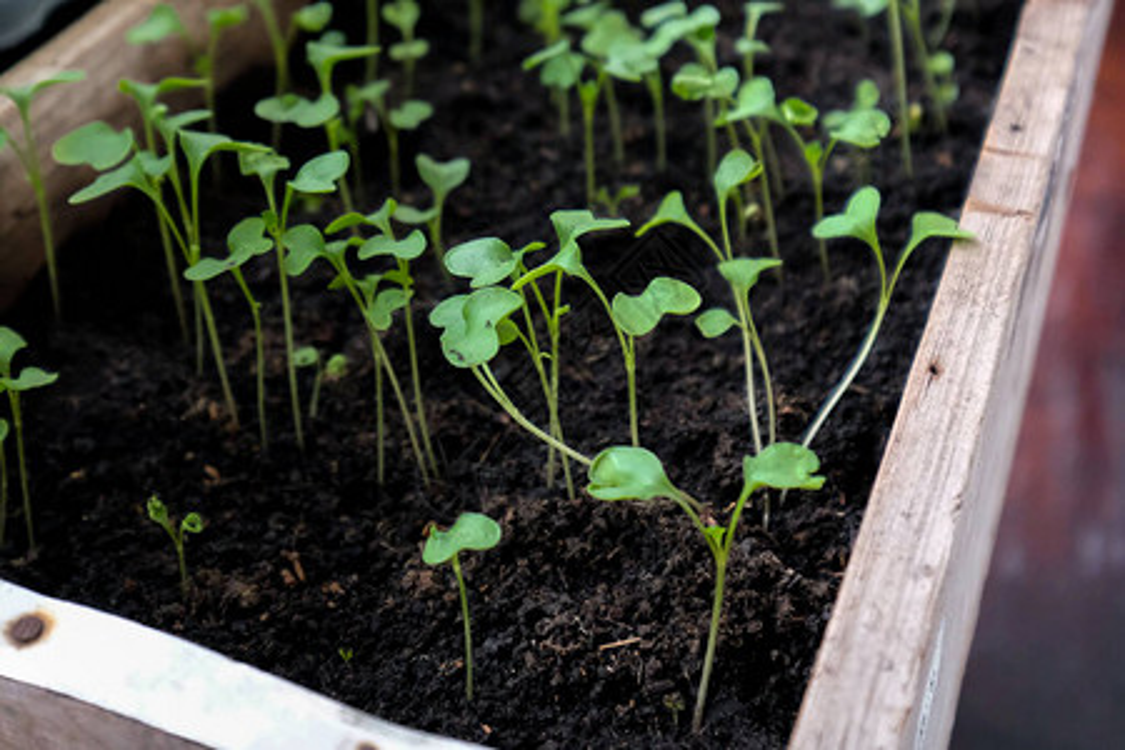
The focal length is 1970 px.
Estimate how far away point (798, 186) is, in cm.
52.1
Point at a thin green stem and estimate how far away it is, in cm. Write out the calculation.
Location: (466, 626)
Edge pixels: (456, 556), (471, 698)
Size in pixels = √((471 - 456)² + (698 - 556)²) = 143 px
Physical size ≈ 2.8 cm
Distance from the camera = focal length · physical size / size in pixels = 1970 · 2.8 / 143 = 38.6 cm
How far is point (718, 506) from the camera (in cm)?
41.6
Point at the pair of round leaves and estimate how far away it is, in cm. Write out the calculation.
Location: (656, 483)
Edge pixels: (588, 476), (818, 468)
Size in pixels = √((818 - 588)² + (476 - 468)²) = 230 px
Physical size ≈ 4.1 cm
Distance from the camera = focal length · physical size / size in pixels = 1970 · 4.1 / 230 = 35.1 cm
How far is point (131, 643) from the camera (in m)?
0.348
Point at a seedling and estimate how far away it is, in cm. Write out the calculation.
Location: (278, 226)
Edge pixels: (288, 161), (298, 446)
Size in pixels = √((298 - 288)² + (446 - 161)²) = 285 px
Physical size ≈ 5.9 cm
Distance from the camera = focal length · physical size / size in pixels = 1970 · 5.9 / 285 = 40.8 cm
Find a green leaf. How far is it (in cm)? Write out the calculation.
Location: (628, 476)
Edge pixels: (591, 471), (673, 486)
Size in pixels = √((673 - 591)² + (486 - 471)²) = 83 px
Physical size ≈ 1.5 cm
Distance from the camera = focal length · physical size / size in pixels = 1970 · 1.5 / 83 = 35.6 cm
